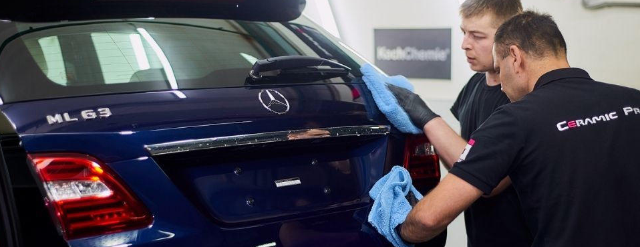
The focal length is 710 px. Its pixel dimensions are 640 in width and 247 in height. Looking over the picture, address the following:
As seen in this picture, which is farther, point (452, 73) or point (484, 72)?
point (452, 73)

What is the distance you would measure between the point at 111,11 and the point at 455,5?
311cm

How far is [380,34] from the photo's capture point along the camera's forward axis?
4981 mm

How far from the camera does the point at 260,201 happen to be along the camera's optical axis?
5.63 ft

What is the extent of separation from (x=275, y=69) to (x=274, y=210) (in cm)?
37

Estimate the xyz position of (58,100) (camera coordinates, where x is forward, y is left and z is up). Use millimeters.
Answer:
(1550, 567, 49)

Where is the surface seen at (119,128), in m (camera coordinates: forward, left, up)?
(1.53, 0.43, -0.01)

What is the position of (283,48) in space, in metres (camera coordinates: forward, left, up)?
(2.03, 0.10, 0.21)

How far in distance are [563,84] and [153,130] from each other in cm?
96

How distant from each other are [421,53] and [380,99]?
2.89 meters

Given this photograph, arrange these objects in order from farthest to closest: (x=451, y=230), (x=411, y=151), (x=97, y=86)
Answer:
(x=451, y=230)
(x=411, y=151)
(x=97, y=86)

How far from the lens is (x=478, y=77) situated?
242 centimetres

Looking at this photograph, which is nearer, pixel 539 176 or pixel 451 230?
pixel 539 176

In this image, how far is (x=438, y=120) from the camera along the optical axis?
202cm

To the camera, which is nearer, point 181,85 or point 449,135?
point 181,85

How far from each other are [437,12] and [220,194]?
10.7 feet

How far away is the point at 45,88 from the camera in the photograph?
1578 mm

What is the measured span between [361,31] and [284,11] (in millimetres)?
2974

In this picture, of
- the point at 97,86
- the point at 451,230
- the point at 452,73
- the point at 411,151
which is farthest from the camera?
the point at 452,73

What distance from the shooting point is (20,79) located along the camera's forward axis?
5.18 feet

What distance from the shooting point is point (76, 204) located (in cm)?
150

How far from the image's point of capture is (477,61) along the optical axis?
2.20m

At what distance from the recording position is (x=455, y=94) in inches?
185
